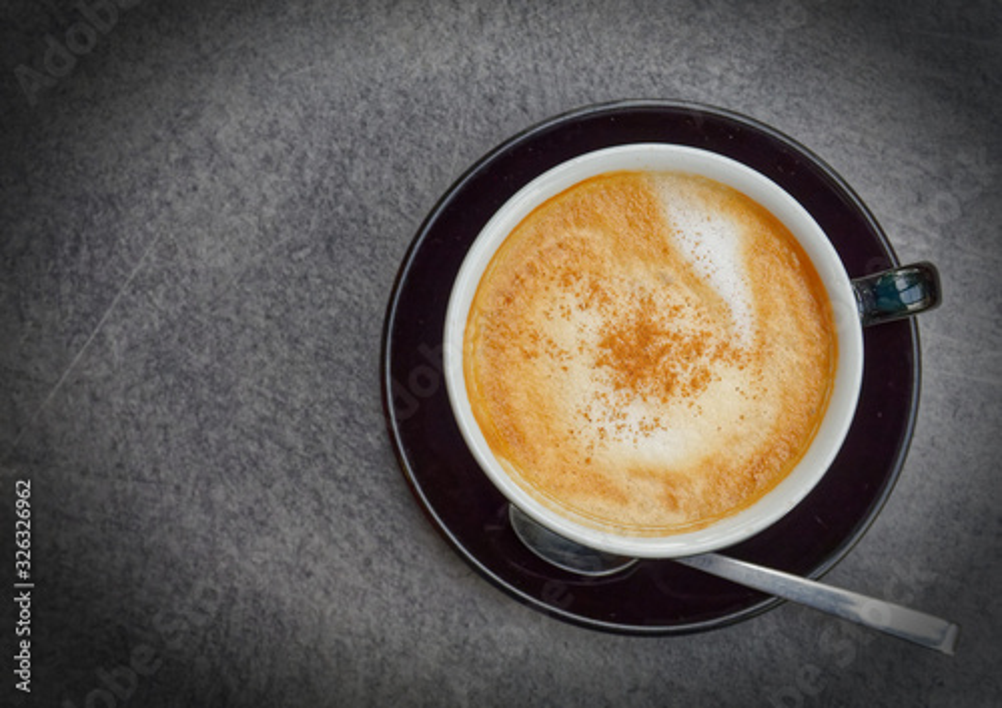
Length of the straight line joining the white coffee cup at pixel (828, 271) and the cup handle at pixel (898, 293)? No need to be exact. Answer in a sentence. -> It's about 2 centimetres.
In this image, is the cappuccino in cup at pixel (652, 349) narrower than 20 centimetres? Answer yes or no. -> Yes
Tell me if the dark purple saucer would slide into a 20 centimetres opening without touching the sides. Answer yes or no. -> Yes
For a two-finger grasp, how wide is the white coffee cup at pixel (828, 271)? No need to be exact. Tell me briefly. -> Somewhere near 11 centimetres.
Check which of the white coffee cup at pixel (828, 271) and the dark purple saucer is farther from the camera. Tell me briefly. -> Probably the dark purple saucer.
